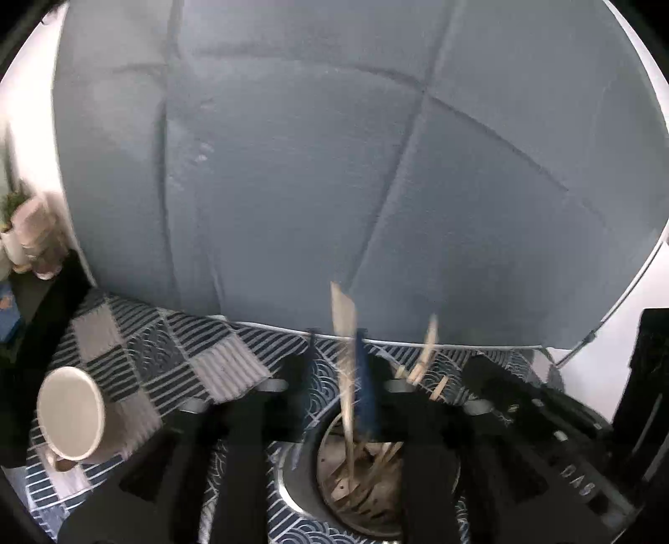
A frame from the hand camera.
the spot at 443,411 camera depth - 0.070 meters
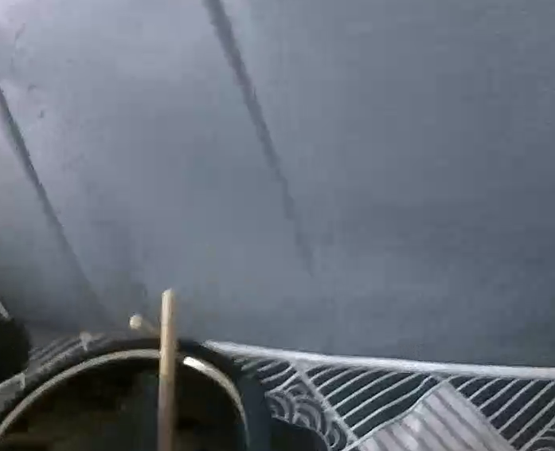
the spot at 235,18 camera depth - 0.228 meters
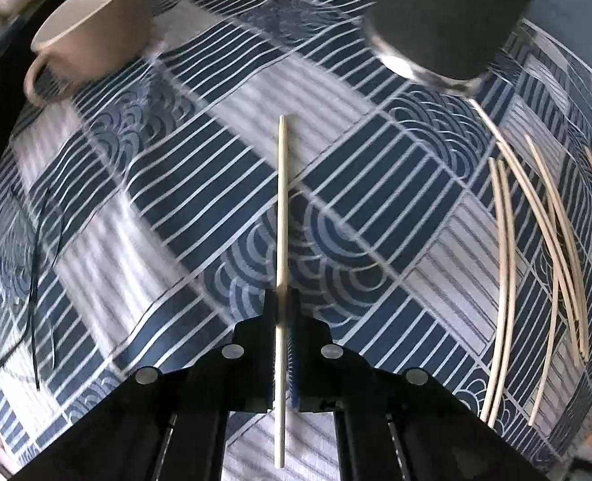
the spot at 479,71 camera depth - 0.146 meters
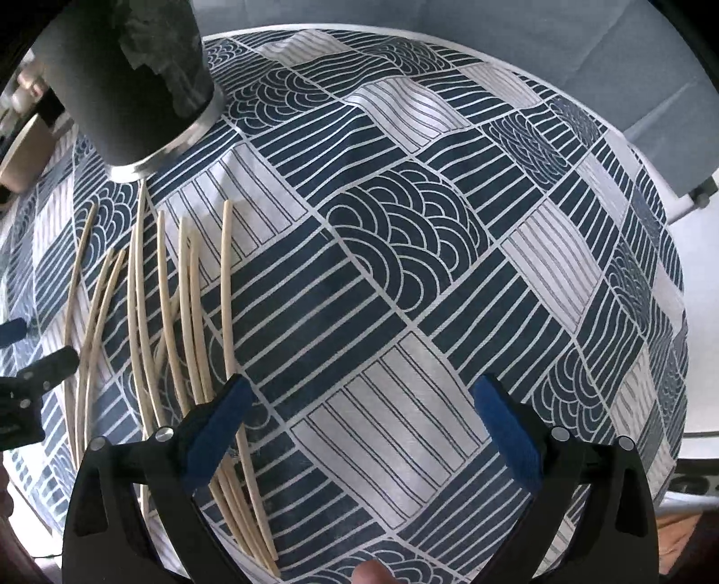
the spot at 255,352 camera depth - 0.117 meters
